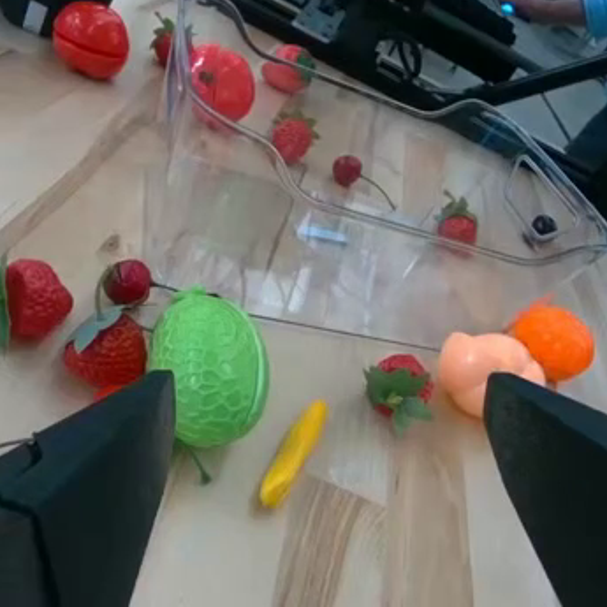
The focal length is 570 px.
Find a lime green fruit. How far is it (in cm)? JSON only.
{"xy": [208, 345], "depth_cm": 20.6}
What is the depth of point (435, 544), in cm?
21.8
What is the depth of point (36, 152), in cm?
28.2
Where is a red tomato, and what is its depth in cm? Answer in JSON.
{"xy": [90, 32], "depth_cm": 35.2}
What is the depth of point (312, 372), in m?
0.253
